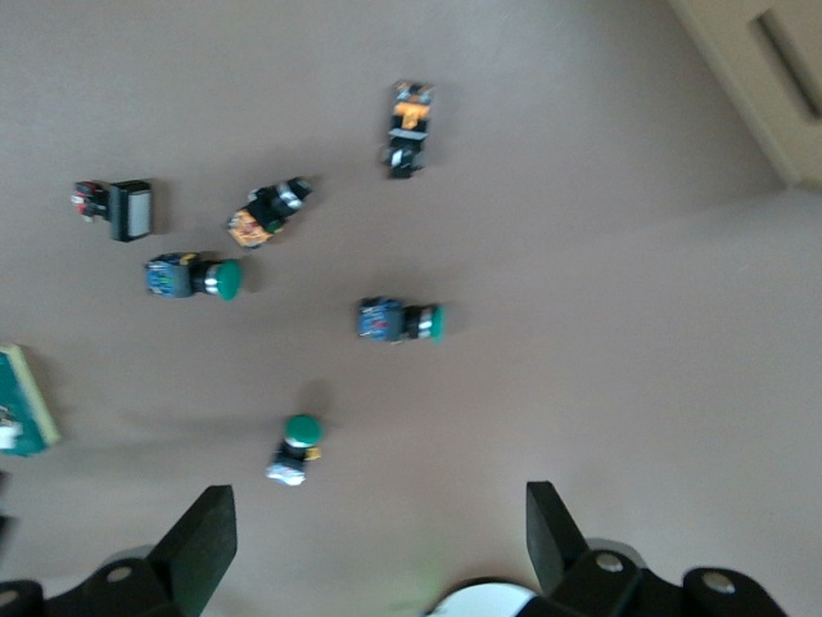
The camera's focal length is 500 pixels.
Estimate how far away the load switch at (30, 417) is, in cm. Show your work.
Real size ≈ 9.6 cm
Endpoints: (30, 368), (30, 455)
Size in the image = 455 - 368 = 87 px
Distance from the camera = focal length × real size / size in the image = 500 × 9.6 / 87 = 55.2 cm
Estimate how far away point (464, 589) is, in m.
0.638
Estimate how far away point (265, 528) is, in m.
0.615
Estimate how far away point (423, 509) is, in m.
0.597
